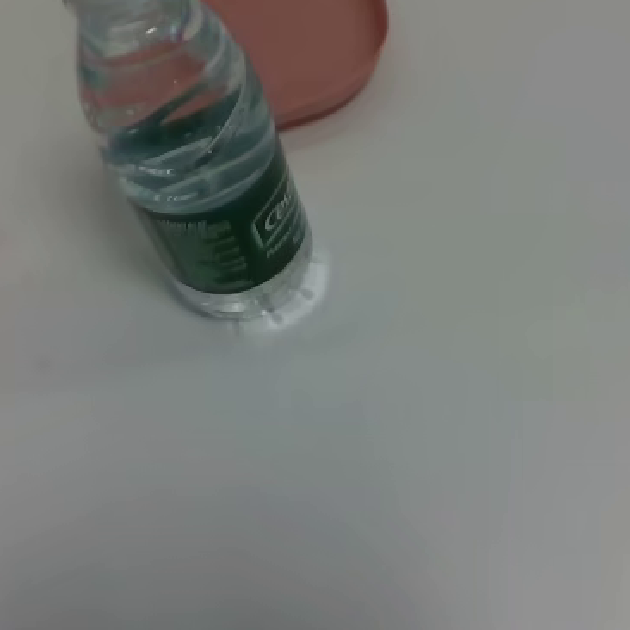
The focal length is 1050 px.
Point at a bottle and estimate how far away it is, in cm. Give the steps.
Position in the image: (176, 109)
Opposite edges: (100, 143), (258, 79)
Span in the image = √((258 − 100)² + (143 − 79)²) = 170 px
True span ≈ 5.1 cm
Depth = focal length × true span ÷ span in the image = 1050 × 5.1 ÷ 170 = 31.5 cm
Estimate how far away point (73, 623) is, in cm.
32.0
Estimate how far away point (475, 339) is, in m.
0.360
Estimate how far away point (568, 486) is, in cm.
32.3
